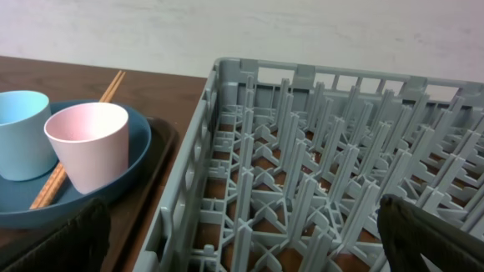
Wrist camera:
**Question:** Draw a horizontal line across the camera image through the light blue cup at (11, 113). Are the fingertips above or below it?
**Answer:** below

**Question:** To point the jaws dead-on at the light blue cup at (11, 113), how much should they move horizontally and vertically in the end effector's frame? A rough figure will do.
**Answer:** left: 10in / down: 2in

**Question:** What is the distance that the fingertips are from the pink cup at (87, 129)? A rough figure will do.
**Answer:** ~11in

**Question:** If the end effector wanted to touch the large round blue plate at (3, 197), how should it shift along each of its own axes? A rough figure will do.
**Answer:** left: 10in / down: 5in / forward: 6in

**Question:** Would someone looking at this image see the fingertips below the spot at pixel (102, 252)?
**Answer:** no

